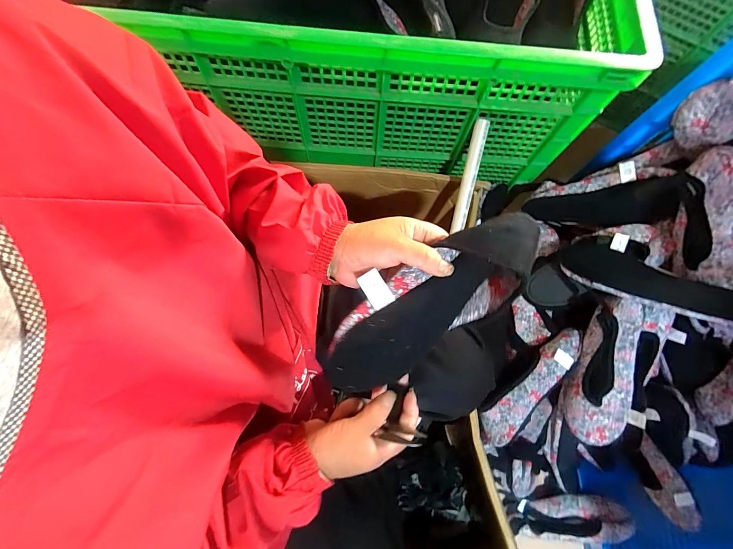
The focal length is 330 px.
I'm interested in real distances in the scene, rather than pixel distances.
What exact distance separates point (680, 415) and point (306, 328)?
75.5cm

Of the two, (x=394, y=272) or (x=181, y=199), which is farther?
(x=394, y=272)

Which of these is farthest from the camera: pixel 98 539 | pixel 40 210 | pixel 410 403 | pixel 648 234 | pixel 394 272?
pixel 648 234

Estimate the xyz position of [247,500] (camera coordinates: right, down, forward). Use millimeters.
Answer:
(-110, 208, 300)

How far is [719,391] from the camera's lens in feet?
2.139

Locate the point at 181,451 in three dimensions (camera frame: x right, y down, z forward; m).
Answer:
(-0.155, 0.148, 0.273)

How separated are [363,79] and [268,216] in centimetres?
31.9

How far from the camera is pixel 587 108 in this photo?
0.525m

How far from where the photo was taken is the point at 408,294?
311mm

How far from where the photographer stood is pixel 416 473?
2.227ft

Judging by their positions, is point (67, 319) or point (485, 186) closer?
point (67, 319)

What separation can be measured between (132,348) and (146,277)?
49mm

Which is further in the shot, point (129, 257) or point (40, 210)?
point (129, 257)

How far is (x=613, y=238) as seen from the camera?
585mm

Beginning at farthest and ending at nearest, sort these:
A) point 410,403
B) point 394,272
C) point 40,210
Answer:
point 410,403 > point 394,272 > point 40,210

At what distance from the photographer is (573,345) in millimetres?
580

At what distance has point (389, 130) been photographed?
608mm

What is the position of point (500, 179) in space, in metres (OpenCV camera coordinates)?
(0.299, -0.212, 0.731)

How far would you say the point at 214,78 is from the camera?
522 millimetres

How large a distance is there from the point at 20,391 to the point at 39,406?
0.016m

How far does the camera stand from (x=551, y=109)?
0.535m

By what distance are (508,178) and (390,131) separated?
0.300 m

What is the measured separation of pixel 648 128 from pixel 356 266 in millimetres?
621
